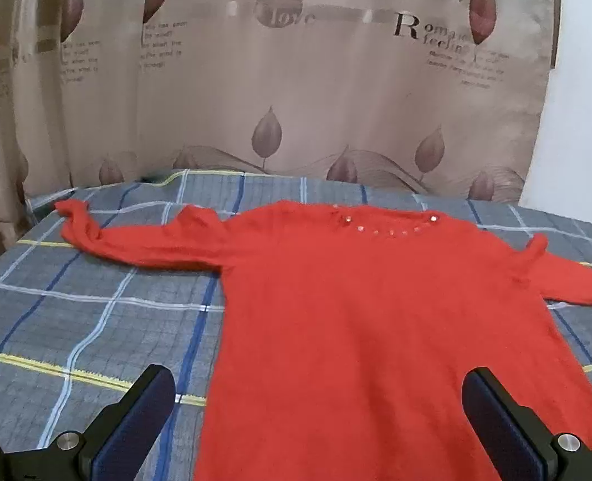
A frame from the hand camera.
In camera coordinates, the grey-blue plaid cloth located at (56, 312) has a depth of 11 in.
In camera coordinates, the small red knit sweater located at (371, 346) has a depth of 11 in.
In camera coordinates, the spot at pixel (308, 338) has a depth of 11 in.
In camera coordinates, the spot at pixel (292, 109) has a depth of 22 in.
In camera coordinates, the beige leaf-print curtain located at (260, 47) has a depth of 20 in.
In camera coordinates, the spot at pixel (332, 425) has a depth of 8 in.
